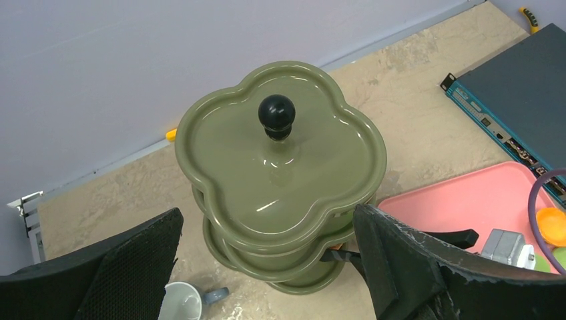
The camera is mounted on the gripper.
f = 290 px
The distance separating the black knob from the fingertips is 9.5 centimetres.
